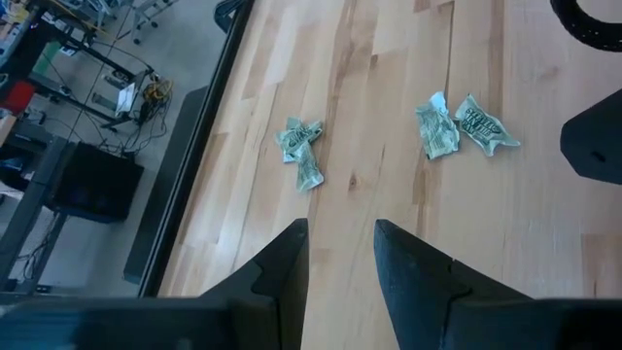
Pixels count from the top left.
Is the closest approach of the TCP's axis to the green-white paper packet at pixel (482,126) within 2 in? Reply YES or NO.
NO
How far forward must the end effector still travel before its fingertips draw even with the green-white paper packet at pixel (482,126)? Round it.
0.15 m
